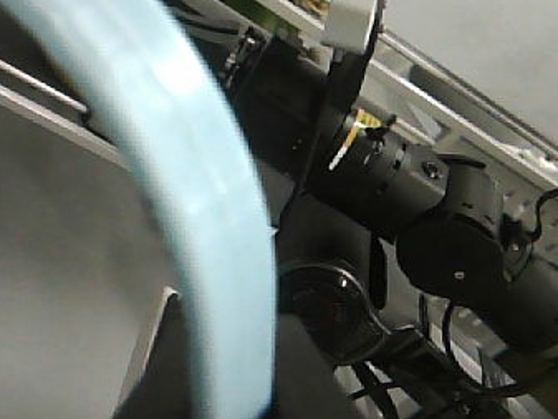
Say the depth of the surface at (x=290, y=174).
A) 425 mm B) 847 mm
A
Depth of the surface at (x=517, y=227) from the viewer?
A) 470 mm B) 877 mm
A
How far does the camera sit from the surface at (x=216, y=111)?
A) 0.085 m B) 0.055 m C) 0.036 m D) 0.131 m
A
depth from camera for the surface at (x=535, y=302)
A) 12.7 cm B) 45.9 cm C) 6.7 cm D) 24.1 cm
B
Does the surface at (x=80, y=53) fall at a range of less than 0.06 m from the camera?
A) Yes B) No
B
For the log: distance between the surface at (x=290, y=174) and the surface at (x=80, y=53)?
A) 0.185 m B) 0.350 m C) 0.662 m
B
